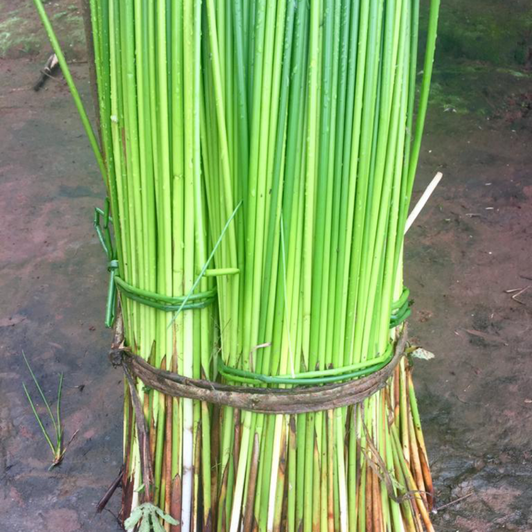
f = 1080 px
Q: Edge to edge, how wide is the thin white straw?
A: 0.6 cm
Q: Give an estimate of the overall length of the green binding cord at column 331, row 373.
(A) 14.0 cm
(B) 7.7 cm
A: (A) 14.0 cm
Q: What's the grasp width for the green binding cord at column 331, row 373?
A: 1.0 cm
Q: Work out how far the small twig on ground at column 110, row 492 is from the green binding cord at column 331, row 373.
(A) 30.6 cm
(B) 63.4 cm
(C) 44.0 cm
(D) 91.2 cm
A: (A) 30.6 cm
Q: what depth is the small twig on ground at column 110, row 492 at
(A) 98.5 cm
(B) 375.0 cm
(C) 192.1 cm
A: (A) 98.5 cm
Q: What distance separates the thin white straw from the camera?
(A) 21.6 cm
(B) 84.9 cm
(C) 42.8 cm
A: (B) 84.9 cm
Q: Along the viewing direction, how far away is the green binding cord at column 331, row 373?
(A) 78.1 cm
(B) 136.9 cm
A: (A) 78.1 cm
Q: Tell me the width of the small twig on ground at column 110, row 492 in the real world.
A: 0.6 cm
